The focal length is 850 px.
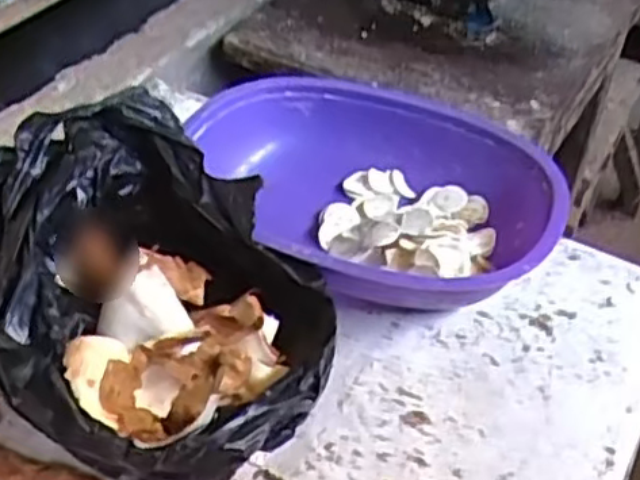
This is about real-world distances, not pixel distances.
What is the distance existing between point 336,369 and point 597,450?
0.181 meters

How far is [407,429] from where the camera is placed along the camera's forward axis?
56.2 centimetres

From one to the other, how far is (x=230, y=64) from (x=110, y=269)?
34.9 cm

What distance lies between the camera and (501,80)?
83.9 cm

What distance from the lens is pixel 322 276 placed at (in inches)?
22.87

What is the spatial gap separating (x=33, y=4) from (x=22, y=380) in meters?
0.571

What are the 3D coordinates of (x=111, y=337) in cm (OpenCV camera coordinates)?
(-13.6, 6.4, 55.5)

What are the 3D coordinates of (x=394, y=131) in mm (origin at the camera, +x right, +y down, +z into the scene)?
(65, -94, 730)

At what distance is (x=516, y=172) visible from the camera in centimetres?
67.8

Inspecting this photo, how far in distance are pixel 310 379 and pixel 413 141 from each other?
28.0 centimetres

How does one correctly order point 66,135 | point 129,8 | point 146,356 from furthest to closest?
point 129,8 → point 66,135 → point 146,356

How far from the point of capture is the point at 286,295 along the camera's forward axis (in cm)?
59.8

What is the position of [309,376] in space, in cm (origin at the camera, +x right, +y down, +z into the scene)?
(-0.7, 8.4, 52.4)

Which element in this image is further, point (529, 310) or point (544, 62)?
point (544, 62)

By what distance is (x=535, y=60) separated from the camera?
86.0 cm

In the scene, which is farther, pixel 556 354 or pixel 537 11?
pixel 537 11

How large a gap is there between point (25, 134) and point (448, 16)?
0.488m

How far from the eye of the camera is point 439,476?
53.7 centimetres

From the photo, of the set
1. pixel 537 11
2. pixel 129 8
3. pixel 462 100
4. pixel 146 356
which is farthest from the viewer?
pixel 129 8

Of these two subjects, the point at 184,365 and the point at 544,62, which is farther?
the point at 544,62

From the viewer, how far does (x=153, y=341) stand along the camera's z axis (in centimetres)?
55.0

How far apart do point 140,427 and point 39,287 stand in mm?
128

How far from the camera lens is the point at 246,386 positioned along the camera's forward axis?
1.820 ft
